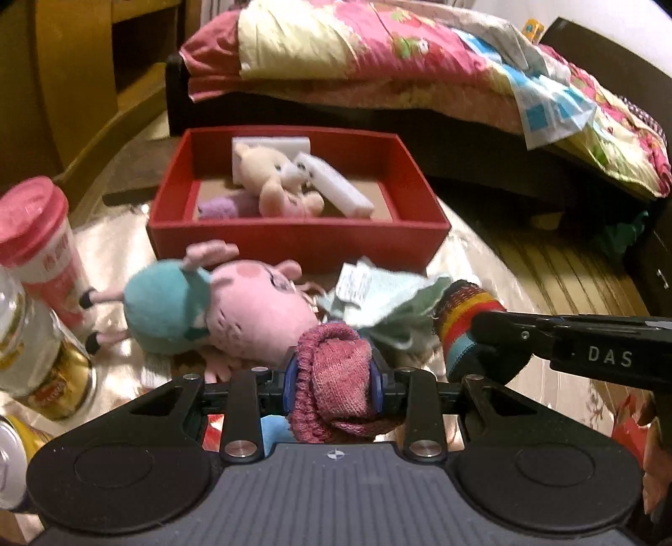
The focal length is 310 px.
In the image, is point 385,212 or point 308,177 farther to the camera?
point 385,212

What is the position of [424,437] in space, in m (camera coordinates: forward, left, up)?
(0.064, -0.020, -0.035)

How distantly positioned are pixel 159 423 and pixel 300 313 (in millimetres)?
144

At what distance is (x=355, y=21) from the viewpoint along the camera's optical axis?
0.407 meters

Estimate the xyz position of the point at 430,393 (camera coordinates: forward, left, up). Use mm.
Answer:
(85, -28, -32)

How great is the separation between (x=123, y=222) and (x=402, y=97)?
49.3 cm

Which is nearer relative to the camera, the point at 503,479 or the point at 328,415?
the point at 503,479

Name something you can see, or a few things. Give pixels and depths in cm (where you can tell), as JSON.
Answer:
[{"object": "pale green cloth", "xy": [390, 311], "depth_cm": 25.1}, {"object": "pink-lidded cup", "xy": [37, 244]}, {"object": "pink pig plush", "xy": [218, 311], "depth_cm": 20.3}, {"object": "cream teddy", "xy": [273, 181], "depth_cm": 28.8}, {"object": "pink knitted sock", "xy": [336, 386], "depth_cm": 11.6}, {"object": "clear bottle", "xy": [25, 335]}]

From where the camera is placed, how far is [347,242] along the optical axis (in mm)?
287

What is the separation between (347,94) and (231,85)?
19.7 centimetres

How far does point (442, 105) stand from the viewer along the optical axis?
0.510 m

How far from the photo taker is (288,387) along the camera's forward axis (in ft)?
0.348

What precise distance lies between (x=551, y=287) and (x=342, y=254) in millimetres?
817

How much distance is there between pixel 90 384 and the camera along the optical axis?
0.190 meters

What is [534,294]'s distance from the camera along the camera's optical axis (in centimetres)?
75.8

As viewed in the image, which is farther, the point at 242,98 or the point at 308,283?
the point at 242,98

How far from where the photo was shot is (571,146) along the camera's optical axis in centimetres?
57.0

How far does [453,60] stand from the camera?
428 millimetres
